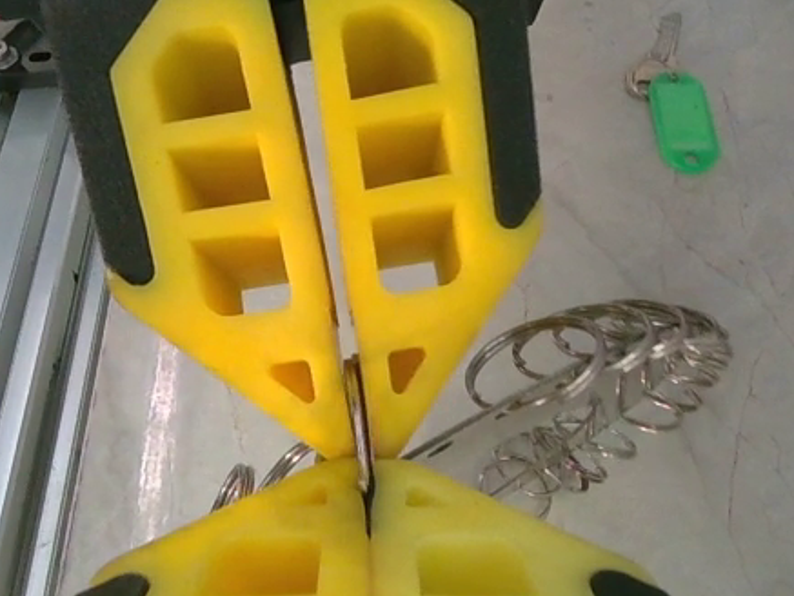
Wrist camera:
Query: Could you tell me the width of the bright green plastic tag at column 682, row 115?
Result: 2.3 cm.
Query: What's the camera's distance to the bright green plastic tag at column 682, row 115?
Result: 28.5 cm.
